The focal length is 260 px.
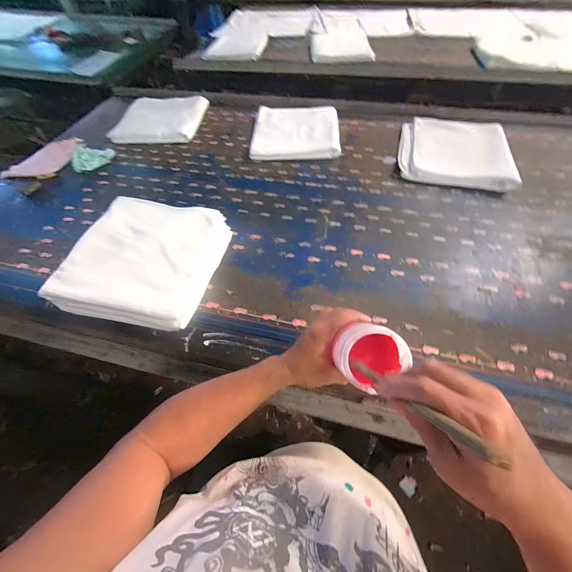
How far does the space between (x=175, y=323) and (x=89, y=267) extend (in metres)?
0.261

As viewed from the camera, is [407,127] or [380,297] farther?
[407,127]

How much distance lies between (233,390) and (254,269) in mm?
401

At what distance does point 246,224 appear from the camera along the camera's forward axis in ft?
2.755

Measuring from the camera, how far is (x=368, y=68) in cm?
169.5

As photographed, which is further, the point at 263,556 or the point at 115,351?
the point at 115,351

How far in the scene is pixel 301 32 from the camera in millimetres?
2051

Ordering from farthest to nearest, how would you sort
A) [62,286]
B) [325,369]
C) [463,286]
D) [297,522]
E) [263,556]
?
[463,286] > [62,286] > [325,369] > [297,522] > [263,556]

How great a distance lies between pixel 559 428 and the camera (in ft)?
1.696

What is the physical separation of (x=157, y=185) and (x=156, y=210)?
0.282 m

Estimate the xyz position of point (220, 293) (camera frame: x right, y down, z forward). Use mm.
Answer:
(-175, 19, 703)

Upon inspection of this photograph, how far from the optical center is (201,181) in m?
1.002

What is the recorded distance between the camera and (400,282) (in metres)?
0.697

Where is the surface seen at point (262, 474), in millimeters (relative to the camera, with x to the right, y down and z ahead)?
(-32, 260, 361)

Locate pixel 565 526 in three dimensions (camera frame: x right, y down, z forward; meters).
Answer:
(0.200, 0.172, 0.187)

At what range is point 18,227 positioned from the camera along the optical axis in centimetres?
105.6

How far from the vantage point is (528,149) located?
3.317ft

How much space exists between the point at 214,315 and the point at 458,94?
2147 mm

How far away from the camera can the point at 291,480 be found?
13.15 inches

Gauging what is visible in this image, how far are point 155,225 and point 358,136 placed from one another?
917mm

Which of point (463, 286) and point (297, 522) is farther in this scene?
point (463, 286)

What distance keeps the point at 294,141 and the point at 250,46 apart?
1.294 meters

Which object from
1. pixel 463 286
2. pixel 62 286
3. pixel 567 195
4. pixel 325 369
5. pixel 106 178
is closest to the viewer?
pixel 325 369
